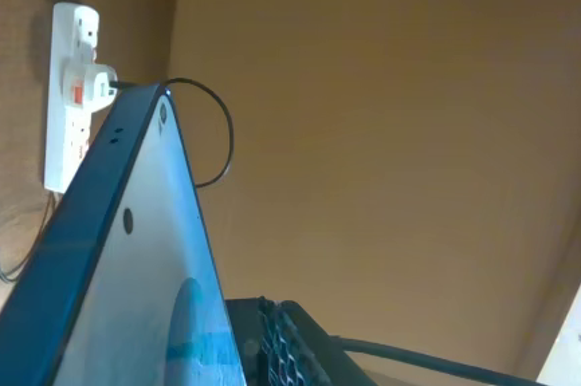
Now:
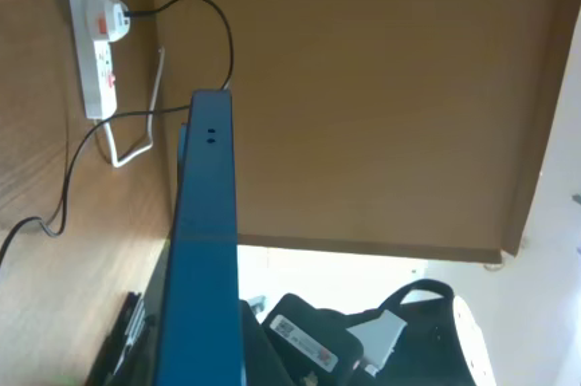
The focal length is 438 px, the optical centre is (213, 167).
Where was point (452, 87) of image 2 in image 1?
[470, 219]
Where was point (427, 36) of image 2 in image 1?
[451, 159]
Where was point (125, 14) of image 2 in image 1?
[111, 84]
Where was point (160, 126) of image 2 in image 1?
hidden
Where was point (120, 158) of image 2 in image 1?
hidden
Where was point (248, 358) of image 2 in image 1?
on the gripper
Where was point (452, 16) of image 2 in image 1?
[483, 144]
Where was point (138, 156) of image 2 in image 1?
hidden
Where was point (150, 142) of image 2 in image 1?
hidden
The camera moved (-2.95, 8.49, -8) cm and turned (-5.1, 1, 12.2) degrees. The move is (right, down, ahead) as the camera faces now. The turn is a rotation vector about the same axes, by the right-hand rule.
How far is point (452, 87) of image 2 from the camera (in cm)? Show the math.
In image 1: (470, 219)
Lens distortion: small
With the camera's turn undone = (470, 219) rotated by (5.1, -1, -12.2) degrees = (461, 126)
Parallax in y = 126 − 87 = 39 px
Pixels from centre = 126 − 167 = -41 px
Depth = (focal length × move down − pixels from centre × move ahead) / parallax = (438 × 8.49 − (-41) × (-8)) / 39 = (3718.62 − 328) / 39 = 3390.62 / 39 = 86.9 cm
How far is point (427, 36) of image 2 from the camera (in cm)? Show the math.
In image 1: (451, 159)
Lens distortion: small
With the camera's turn undone = (451, 159) rotated by (5.1, -1, -12.2) degrees = (433, 71)
Parallax in y = 71 − 36 = 35 px
Pixels from centre = 71 − 167 = -96 px
Depth = (focal length × move down − pixels from centre × move ahead) / parallax = (438 × 8.49 − (-96) × (-8)) / 35 = (3718.62 − 768) / 35 = 2950.62 / 35 = 84.3 cm
